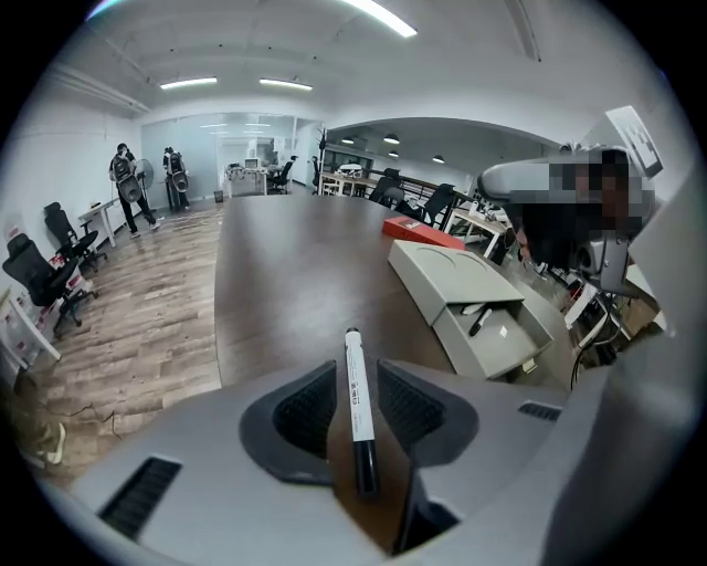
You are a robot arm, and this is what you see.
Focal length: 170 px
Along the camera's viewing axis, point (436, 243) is 41.8 centimeters out.
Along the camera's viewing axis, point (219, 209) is 257.3 centimeters out.
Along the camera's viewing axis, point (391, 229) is 47.9 centimeters out.
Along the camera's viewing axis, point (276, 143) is 332.3 centimeters out.
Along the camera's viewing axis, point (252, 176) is 310.9 centimeters out.
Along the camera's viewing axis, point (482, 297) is 21.3 centimeters out.
